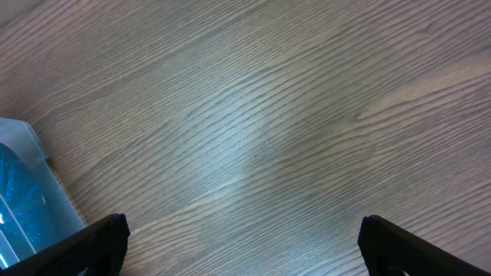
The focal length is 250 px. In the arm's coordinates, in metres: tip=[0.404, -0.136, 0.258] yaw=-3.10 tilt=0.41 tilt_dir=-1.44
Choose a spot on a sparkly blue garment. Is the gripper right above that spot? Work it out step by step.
Sparkly blue garment: at (21, 194)
Going straight down, the gripper lands at: (251, 157)
Error right in the image ~ -0.295 m
Error up in the image ~ -0.046 m
Image right, in the arm's axes = (cos(yaw), sin(yaw)) = (cos(-3.10), sin(-3.10)) = (-0.999, -0.042)
Image up, in the arm's axes = (-sin(yaw), cos(yaw)) = (0.042, -0.999)
Move = error right * image right + error up * image up = -0.295 * (-0.999, -0.042) + (-0.046) * (0.042, -0.999) = (0.293, 0.058) m
Target = tip + move = (0.404, -0.136) + (0.293, 0.058) = (0.697, -0.078) m
Length of the move = sqrt(0.293**2 + 0.058**2) = 0.299 m
Lined up (within 0.02 m)? 0.299 >= 0.02, so no
